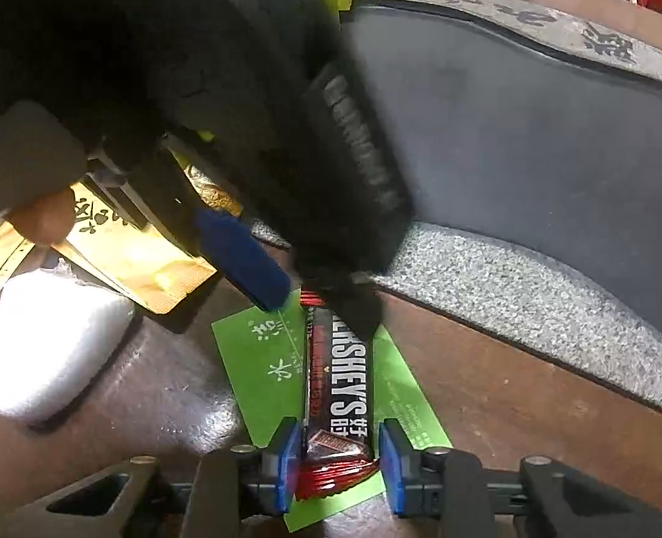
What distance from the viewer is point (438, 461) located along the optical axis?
98mm

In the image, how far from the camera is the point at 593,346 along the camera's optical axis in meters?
0.18

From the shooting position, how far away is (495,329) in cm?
19.5

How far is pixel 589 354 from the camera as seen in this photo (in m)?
0.18

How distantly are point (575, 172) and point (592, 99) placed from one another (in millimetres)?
103

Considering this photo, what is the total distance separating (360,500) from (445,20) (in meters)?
0.42

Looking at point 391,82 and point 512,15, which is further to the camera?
point 512,15

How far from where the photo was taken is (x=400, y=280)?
0.21 metres

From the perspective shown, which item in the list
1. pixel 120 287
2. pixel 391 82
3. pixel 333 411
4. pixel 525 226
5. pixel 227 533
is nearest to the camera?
pixel 227 533

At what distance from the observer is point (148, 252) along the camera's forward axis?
0.711ft

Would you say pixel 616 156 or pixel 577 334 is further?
pixel 616 156

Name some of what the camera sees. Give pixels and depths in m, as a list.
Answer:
- green card [271,361]: 0.195 m

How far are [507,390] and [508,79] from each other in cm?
25.3

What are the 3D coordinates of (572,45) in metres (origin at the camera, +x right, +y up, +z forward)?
(0.219, 0.212, 0.344)

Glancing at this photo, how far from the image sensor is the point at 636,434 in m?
0.16

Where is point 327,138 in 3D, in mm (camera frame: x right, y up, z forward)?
(-1, 22, 74)

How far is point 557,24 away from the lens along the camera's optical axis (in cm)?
37.1

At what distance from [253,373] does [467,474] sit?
0.413 ft
